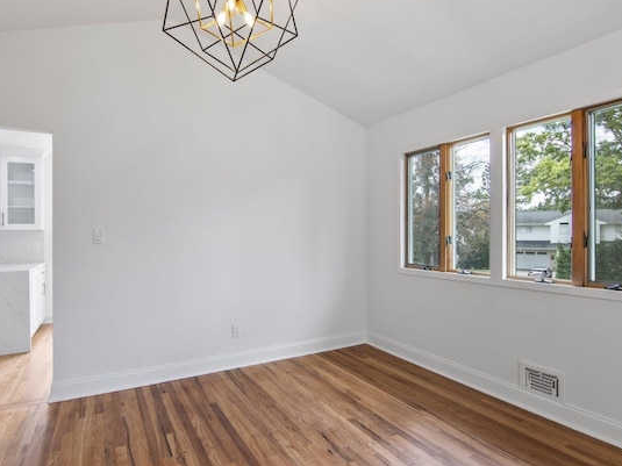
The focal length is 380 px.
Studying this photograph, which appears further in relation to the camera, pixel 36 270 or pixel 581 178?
pixel 36 270

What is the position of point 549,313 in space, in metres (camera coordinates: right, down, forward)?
(1.70, 0.57, 2.71)

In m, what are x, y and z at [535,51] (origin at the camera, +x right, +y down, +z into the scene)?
(1.57, -1.27, 2.66)

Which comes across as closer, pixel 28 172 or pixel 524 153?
pixel 524 153

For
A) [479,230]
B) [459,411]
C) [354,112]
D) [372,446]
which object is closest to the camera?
[372,446]

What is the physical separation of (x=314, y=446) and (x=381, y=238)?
2.45 metres

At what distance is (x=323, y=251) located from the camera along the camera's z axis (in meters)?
4.20

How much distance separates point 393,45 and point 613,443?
10.2ft

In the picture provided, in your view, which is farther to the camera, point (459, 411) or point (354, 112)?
point (354, 112)

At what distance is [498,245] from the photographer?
10.0 feet

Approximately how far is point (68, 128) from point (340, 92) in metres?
2.51

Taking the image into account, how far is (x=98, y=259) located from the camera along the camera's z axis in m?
3.09

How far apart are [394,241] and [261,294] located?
5.07ft

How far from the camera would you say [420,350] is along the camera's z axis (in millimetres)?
3730

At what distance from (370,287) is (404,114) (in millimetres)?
1975

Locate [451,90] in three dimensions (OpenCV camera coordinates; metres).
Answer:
(1.24, -1.26, 3.34)

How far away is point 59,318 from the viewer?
297 centimetres

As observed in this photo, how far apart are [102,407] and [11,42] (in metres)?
2.87

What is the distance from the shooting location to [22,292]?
398 cm

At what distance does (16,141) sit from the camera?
443 cm

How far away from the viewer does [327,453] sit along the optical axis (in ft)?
7.44

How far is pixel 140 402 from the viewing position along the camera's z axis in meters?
2.91

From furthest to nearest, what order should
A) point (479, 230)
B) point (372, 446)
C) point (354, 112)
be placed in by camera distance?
1. point (354, 112)
2. point (479, 230)
3. point (372, 446)
